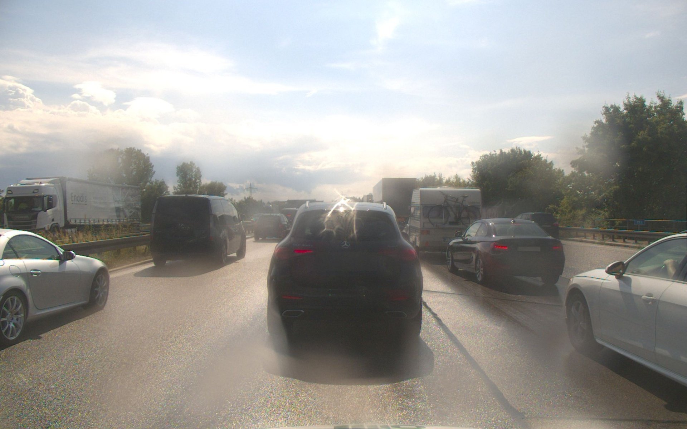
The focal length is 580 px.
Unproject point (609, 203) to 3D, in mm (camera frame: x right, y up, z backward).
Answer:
(20080, 514, -44630)

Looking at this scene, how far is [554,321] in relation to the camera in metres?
8.51

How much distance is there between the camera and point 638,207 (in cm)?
3786

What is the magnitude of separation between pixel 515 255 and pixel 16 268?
29.7 feet

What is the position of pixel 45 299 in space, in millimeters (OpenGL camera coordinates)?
(-3900, -1079, -7424)

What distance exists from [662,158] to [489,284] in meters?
28.5

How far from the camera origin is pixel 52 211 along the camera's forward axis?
3606 cm

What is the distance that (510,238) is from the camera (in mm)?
12404

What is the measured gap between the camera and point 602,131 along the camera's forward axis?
39.5m

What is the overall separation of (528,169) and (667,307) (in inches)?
2215

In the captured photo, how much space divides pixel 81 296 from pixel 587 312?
6815 millimetres

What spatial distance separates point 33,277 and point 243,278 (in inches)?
273

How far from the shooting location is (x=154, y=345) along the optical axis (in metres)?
6.73

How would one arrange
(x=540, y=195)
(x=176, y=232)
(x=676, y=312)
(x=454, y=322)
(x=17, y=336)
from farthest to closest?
1. (x=540, y=195)
2. (x=176, y=232)
3. (x=454, y=322)
4. (x=17, y=336)
5. (x=676, y=312)

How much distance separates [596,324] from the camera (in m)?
6.20

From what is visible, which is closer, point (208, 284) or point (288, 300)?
point (288, 300)

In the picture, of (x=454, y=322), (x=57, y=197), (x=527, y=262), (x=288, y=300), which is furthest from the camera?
(x=57, y=197)

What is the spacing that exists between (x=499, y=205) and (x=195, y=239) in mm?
54468

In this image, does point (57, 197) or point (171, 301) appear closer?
point (171, 301)

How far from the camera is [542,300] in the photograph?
10.6 metres

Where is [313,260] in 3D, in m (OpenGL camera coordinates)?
(-0.39, -0.51, -6.34)

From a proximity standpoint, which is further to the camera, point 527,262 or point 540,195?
point 540,195

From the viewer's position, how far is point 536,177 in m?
58.3
